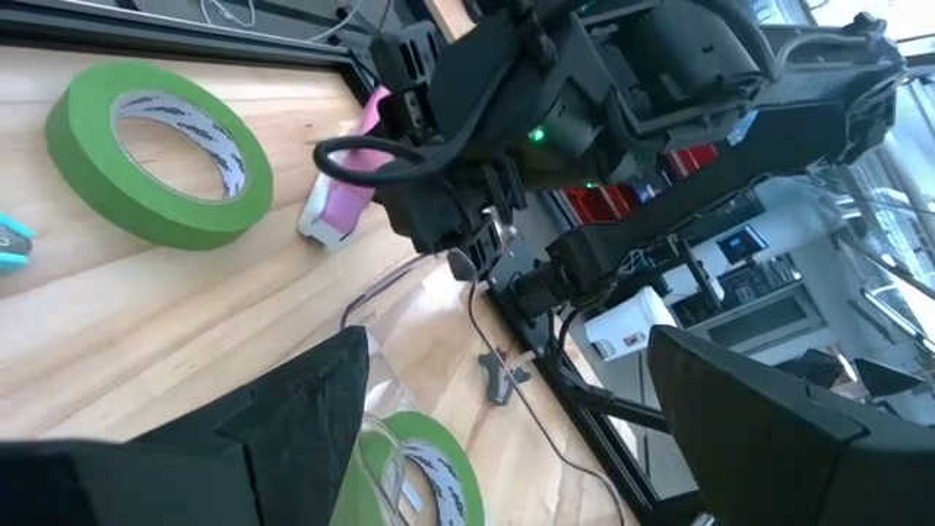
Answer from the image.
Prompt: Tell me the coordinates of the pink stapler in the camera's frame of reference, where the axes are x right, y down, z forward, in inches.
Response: [-4.0, -2.1, 14.3]

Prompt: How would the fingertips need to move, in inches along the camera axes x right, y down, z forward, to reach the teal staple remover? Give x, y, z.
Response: [-8.3, -1.3, 3.9]

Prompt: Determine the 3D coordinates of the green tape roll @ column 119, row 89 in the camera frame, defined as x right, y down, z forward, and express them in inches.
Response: [-8.1, -4.1, 10.7]

